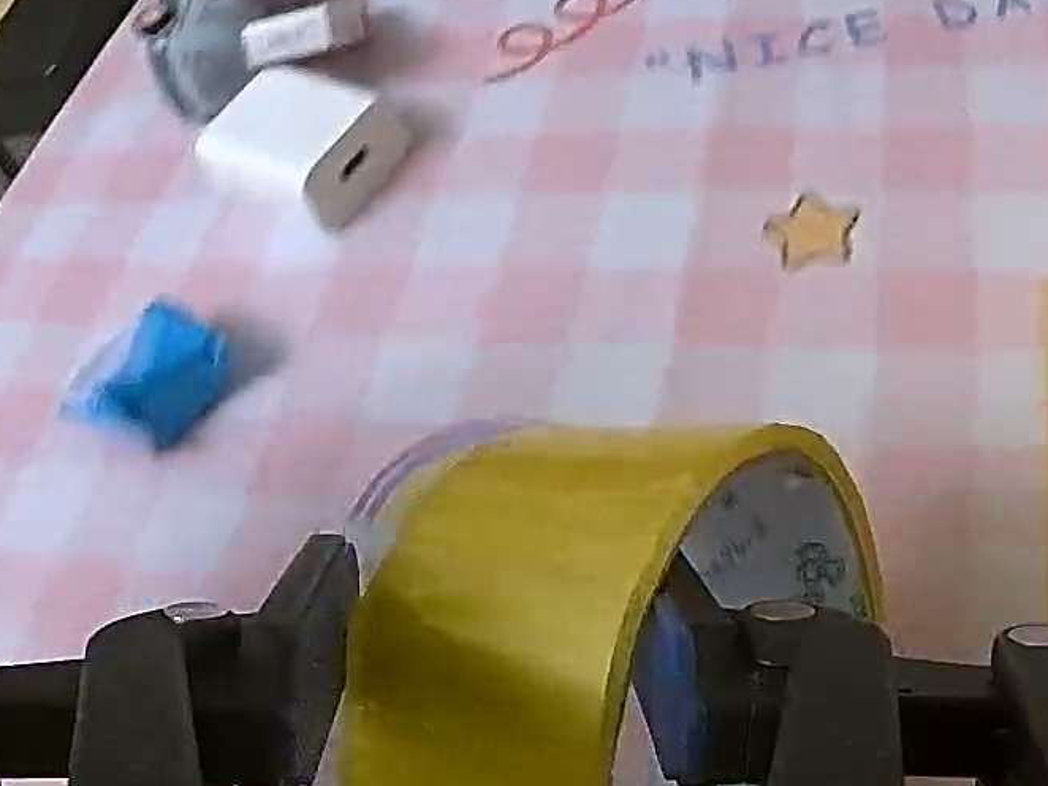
Rebuilding this photo as paper cutout layers, should the white charger at pixel (306, 139) be placed behind the gold tape roll at pixel (501, 617)?
yes
If the white charger at pixel (306, 139) stays put and the gold tape roll at pixel (501, 617) is nudged sideways toward it, is the gold tape roll at pixel (501, 617) nudged left or right?
left
Which is nearer to bumping into the top border of the picture: the white charger at pixel (306, 139) or the gold tape roll at pixel (501, 617)?
the white charger
In a depth visualization where nearer surfaces are drawn brighter, which would appear brighter, the white charger at pixel (306, 139) or the gold tape roll at pixel (501, 617)?
the gold tape roll
Drawing a vertical divider line midway between the white charger at pixel (306, 139) and the gold tape roll at pixel (501, 617), which side of it is the white charger at pixel (306, 139) on, right or left?
left
In image coordinates where y increases downward, which object has the bigger y value: the white charger at pixel (306, 139) or the gold tape roll at pixel (501, 617)?
the gold tape roll
